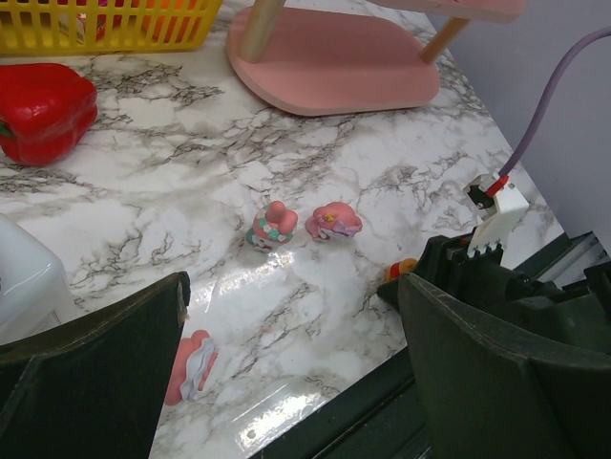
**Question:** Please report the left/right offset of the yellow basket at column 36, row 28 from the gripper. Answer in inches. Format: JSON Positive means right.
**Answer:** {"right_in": -9.6}

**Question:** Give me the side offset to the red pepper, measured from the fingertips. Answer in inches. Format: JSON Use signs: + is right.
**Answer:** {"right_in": -8.0}

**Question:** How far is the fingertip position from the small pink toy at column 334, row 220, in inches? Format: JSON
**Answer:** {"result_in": 10.0}

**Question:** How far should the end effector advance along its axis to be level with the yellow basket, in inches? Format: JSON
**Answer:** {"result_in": 11.2}

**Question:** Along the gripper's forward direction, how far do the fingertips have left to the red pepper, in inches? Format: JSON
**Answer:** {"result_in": 7.5}

